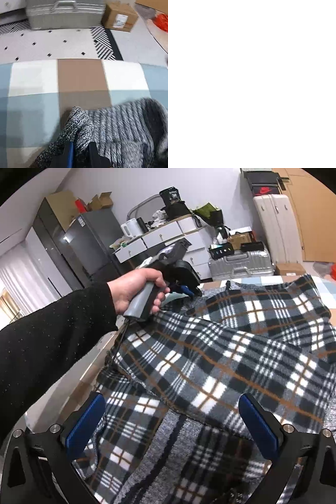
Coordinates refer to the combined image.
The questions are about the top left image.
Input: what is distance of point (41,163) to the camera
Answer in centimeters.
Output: 10.5 centimeters
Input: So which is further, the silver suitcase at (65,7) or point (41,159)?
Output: The silver suitcase at (65,7)
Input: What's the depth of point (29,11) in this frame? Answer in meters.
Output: 0.672 meters
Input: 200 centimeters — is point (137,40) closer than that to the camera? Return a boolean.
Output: True
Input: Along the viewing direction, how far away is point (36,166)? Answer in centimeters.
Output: 10.2 centimeters
